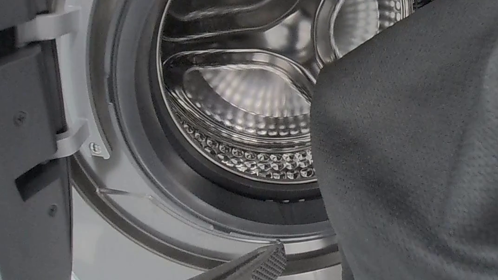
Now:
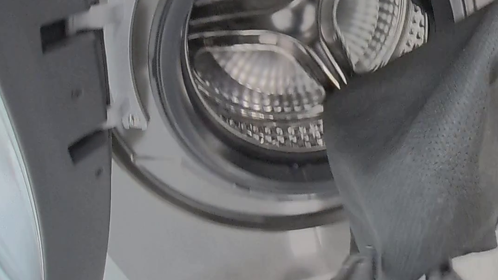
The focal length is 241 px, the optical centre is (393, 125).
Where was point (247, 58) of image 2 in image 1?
[241, 78]
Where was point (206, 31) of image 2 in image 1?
[196, 49]
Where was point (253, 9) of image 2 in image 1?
[247, 26]
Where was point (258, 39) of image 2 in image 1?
[251, 58]
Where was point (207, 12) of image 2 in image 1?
[198, 28]
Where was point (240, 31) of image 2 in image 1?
[233, 49]
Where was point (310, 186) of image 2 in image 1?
[302, 225]
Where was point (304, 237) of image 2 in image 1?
[300, 278]
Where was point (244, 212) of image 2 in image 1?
[227, 253]
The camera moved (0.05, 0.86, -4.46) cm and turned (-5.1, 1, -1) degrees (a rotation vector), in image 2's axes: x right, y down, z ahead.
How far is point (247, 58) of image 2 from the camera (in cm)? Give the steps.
Match in image 1: (241, 78)
Lens distortion: too large to triangulate
Depth by eye ≈ 43.7 cm
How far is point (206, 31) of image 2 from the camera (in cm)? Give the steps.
Match in image 1: (196, 49)
Lens distortion: too large to triangulate
Depth by eye ≈ 36.7 cm
